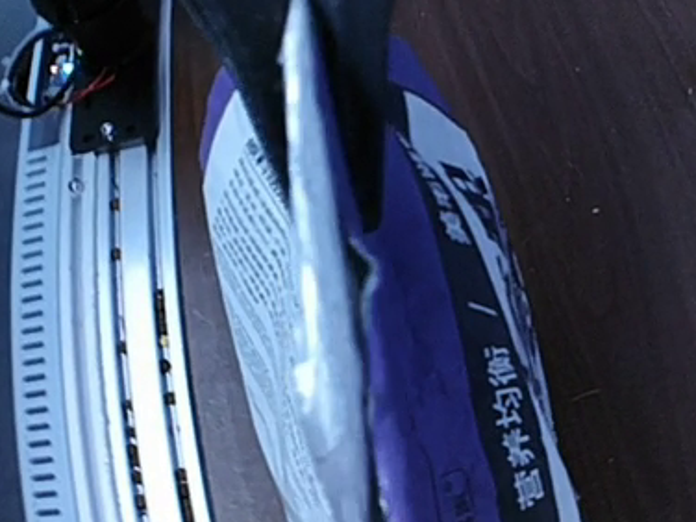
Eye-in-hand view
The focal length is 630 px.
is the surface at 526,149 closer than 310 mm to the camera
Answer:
no
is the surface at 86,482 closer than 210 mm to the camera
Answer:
no
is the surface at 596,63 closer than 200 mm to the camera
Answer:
no
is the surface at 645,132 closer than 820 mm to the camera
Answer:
yes
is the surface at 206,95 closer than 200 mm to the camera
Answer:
no
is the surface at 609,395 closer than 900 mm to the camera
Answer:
yes
